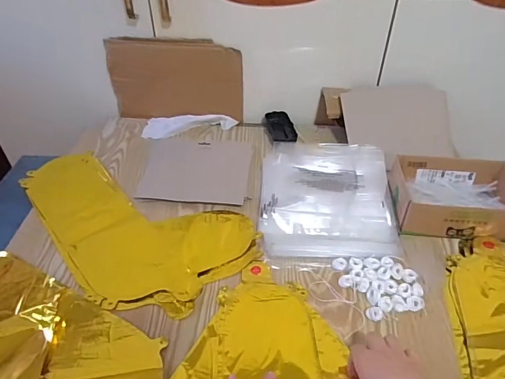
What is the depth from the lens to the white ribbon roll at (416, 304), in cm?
50.5
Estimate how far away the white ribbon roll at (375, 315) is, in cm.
49.4
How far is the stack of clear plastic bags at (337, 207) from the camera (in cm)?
66.5
